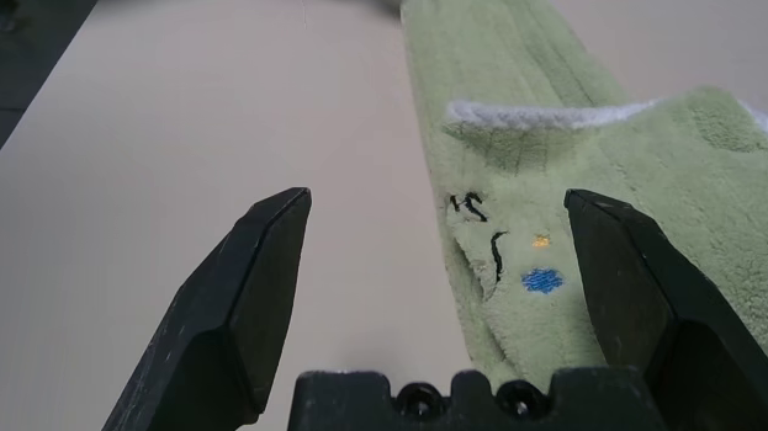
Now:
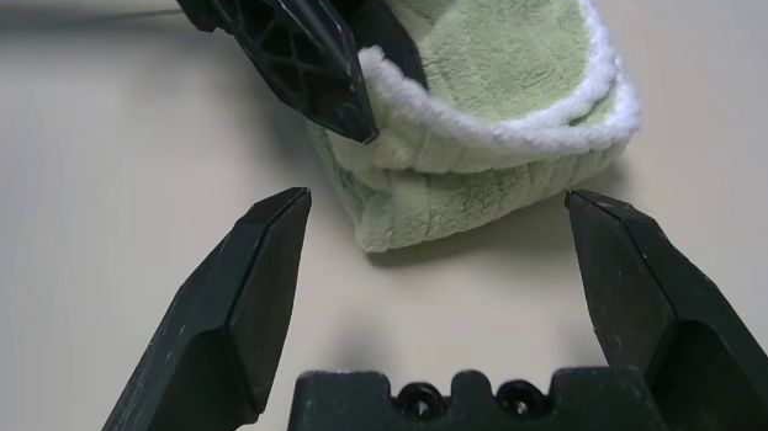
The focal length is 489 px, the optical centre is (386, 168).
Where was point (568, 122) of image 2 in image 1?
moved
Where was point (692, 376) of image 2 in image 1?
on the gripper
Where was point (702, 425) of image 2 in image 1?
on the gripper
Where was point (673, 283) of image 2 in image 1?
on the gripper
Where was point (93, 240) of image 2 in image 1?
hidden
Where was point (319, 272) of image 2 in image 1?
[401, 329]
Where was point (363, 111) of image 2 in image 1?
moved
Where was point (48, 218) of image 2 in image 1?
[160, 250]
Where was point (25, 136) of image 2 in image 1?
[144, 170]
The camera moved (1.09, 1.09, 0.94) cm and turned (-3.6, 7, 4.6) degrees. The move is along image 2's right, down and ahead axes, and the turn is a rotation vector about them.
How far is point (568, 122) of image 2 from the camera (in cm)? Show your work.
Same point in image 1: it moved, so can't triangulate
Depth: about 16.8 cm
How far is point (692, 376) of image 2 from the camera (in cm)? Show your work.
Same point in image 1: it moves with the camera, so can't triangulate
Depth: about 7.5 cm
